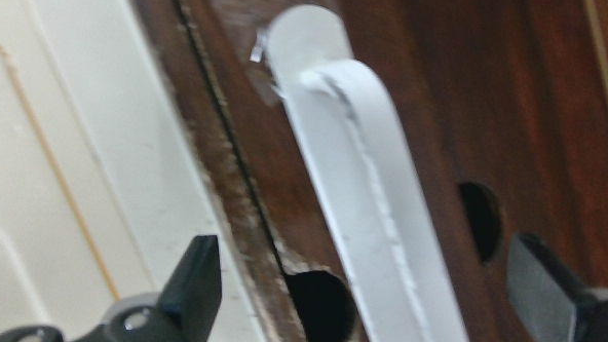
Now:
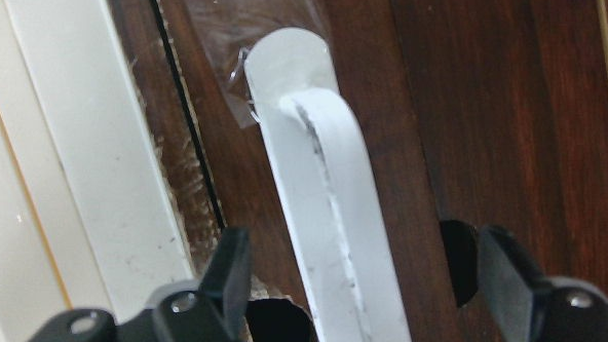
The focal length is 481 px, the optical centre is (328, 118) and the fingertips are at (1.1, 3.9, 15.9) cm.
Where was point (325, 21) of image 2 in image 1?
out of view
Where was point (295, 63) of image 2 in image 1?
[312, 38]
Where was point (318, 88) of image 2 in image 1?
[338, 61]
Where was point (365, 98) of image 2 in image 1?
[378, 69]
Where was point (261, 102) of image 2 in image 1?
[284, 78]
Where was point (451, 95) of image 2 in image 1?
[455, 62]
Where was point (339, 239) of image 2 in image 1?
[377, 199]
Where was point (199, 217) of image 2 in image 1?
[234, 197]
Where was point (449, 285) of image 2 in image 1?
[472, 243]
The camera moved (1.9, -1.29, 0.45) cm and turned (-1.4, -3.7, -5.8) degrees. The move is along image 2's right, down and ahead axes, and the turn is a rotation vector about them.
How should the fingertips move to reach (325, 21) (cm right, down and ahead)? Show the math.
Match in image 1: out of view, so can't triangulate
Depth by eye ≈ 16.6 cm
Right of the camera = (x - centre x) × depth / focal length = (325 - 328) × 16.6 / 481 = -0.1 cm
Down from the camera = (y - centre y) × depth / focal length = (21 - 118) × 16.6 / 481 = -3.3 cm
Offset = (right, down, depth) - fingertips = (-0.1, -3.3, 16.6) - (1.1, 3.9, 15.9) = (-1.2, -7.2, 0.7) cm
If I closed now, would that point be between the fingertips? no
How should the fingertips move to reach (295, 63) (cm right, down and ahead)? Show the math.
Match in image 1: (312, 38)
Lens distortion: small
Corrected for the turn = (312, 38) rotated by (1.4, 3.7, 5.8) degrees = (352, 26)
Disparity in x = 352 - 295 = 57 px
Pixels from centre = 352 - 328 = 24 px
Depth = (focal length × move right - pixels from centre × move ahead) / disparity = (481 × 1.9 - 24 × 0.45) / 57 = (913.9 - 10.8) / 57 = 903.1 / 57 = 15.8 cm
Right of the camera = (x - centre x) × depth / focal length = (295 - 328) × 15.8 / 481 = -1.1 cm
Down from the camera = (y - centre y) × depth / focal length = (63 - 118) × 15.8 / 481 = -1.8 cm
Offset = (right, down, depth) - fingertips = (-1.1, -1.8, 15.8) - (1.1, 3.9, 15.9) = (-2.2, -5.7, -0.1) cm
If I closed now, would that point be between the fingertips? no
